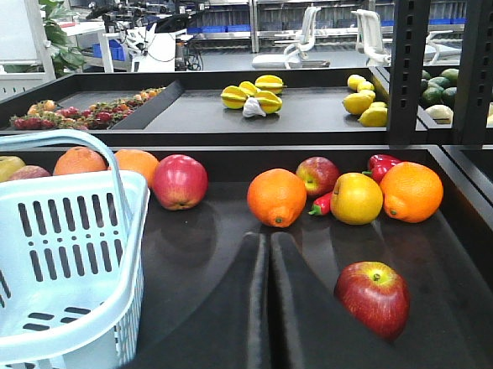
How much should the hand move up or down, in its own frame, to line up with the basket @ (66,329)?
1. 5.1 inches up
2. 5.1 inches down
2
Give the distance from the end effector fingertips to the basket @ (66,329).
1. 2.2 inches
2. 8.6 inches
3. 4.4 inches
2
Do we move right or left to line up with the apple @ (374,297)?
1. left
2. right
2
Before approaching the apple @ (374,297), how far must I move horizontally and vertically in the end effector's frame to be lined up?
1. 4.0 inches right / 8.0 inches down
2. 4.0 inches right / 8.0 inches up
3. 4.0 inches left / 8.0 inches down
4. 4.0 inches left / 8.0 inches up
1
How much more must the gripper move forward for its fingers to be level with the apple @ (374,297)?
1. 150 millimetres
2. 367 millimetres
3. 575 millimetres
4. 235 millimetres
4
